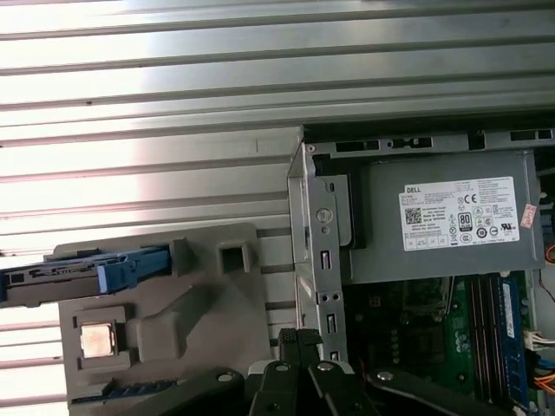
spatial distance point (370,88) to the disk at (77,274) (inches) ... 13.4
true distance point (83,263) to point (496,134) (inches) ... 10.9
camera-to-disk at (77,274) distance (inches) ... 8.6
